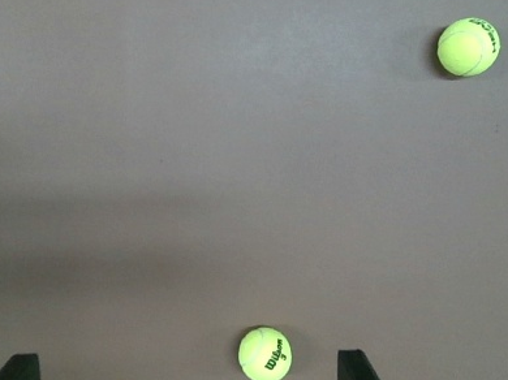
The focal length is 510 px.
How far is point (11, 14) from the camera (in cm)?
62.0
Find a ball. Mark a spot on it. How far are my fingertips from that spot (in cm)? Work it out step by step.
Where the fingertips would meet: at (190, 358), depth ≈ 16.4 cm
Ball: at (470, 43), depth ≈ 56.8 cm
Ahead = object depth − fingertip depth = 56.8 − 16.4 = 40.4 cm
Right of the fingertips ≈ 29.1 cm
Down from the fingertips ≈ -20.9 cm
Distance = √(ahead² + right² + down²) = √(40.4² + 29.1² + (-20.9)²) = 54.0 cm
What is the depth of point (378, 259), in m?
0.66
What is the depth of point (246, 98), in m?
0.63
